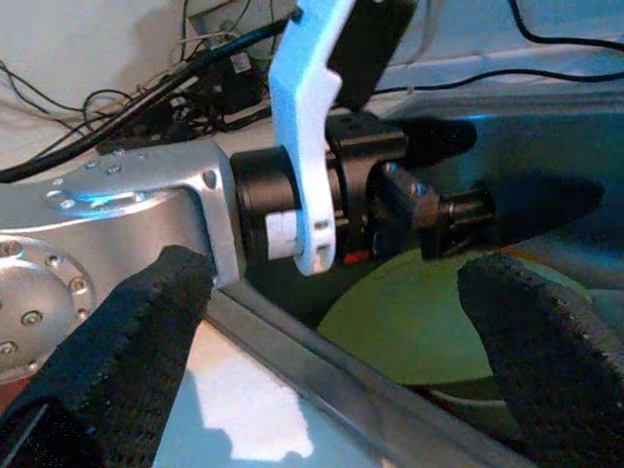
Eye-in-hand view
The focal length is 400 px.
Prompt: Camera distance of the surface at [335, 427]? Write numbers in words.
Response: sixteen centimetres

Prompt: which is deeper the surface at [565, 304] or the surface at [400, 182]
Response: the surface at [400, 182]

Prompt: From the camera, how far is the surface at [208, 371]? Write numbers in words.
Response: twenty centimetres

Prompt: Tell me the distance from the viewpoint to the surface at [208, 188]. Write numbers in words.
Response: thirteen centimetres

Prompt: what is distance of the surface at [200, 110] to the camera
Write numbers in words.
Response: seventy-two centimetres

